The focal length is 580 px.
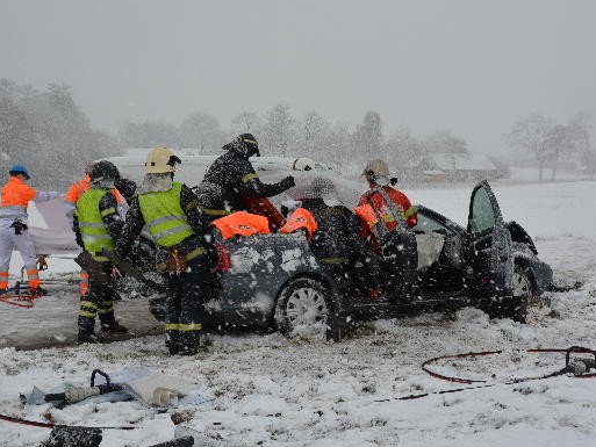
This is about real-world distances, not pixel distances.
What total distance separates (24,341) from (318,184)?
3.48 m

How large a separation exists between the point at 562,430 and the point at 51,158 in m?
53.3

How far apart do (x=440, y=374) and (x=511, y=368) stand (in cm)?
67

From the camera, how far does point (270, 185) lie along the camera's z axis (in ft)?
21.5

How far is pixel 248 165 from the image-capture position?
6612 millimetres

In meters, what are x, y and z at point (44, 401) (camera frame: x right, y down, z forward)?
(-1.81, 1.27, 4.15)

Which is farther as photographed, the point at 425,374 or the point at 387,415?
the point at 425,374

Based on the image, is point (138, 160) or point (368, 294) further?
point (138, 160)

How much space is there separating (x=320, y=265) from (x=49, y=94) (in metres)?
67.3

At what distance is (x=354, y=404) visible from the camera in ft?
13.3

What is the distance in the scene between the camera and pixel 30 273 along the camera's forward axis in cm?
869

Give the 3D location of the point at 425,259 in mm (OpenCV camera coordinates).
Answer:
(1454, 409, 6573)

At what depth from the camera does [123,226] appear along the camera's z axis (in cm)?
581

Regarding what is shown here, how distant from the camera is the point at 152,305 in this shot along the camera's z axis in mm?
5997

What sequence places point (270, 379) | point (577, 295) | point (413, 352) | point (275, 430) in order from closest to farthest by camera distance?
point (275, 430) < point (270, 379) < point (413, 352) < point (577, 295)

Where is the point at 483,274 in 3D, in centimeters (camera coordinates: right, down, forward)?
(208, 57, 645)

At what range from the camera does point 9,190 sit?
856 centimetres

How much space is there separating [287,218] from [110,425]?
3.15 metres

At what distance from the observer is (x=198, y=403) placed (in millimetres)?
4144

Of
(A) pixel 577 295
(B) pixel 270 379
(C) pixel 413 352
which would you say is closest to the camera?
(B) pixel 270 379

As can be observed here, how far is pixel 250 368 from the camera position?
4.97m

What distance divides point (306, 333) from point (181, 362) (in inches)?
49.9

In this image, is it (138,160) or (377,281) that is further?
(138,160)
